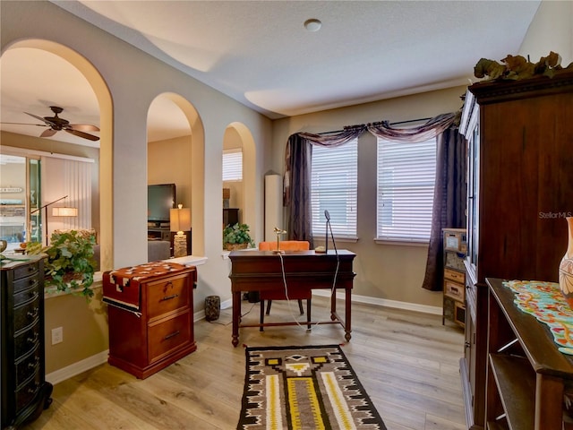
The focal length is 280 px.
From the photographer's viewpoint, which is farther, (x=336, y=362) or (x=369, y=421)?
(x=336, y=362)

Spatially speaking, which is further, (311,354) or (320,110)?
(320,110)

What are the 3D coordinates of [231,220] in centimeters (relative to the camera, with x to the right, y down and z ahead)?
(-89, 9, 444)

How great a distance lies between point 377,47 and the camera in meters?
2.56

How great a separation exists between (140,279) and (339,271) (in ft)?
5.59

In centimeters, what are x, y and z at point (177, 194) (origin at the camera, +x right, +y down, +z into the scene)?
(-235, -43, 595)

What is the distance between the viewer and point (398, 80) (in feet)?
10.5

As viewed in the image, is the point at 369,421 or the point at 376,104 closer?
the point at 369,421

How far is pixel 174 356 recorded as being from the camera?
7.56ft

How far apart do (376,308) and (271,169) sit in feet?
8.58

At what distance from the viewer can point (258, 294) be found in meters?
3.83

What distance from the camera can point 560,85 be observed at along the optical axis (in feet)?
3.96

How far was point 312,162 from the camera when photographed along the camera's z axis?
422 cm

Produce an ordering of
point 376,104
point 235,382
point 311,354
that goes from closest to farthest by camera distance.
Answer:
point 235,382 → point 311,354 → point 376,104

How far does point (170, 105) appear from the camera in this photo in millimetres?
4086

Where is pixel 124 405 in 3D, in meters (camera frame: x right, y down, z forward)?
(-1.05, 1.24, 1.79)

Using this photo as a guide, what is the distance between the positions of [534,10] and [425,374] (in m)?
2.87

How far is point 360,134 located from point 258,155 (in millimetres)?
1537

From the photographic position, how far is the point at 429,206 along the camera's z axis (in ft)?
11.4

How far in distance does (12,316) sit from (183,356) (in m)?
1.27

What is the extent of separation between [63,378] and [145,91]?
248 centimetres

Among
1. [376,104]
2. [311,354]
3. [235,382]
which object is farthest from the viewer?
[376,104]

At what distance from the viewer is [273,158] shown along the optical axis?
15.0ft
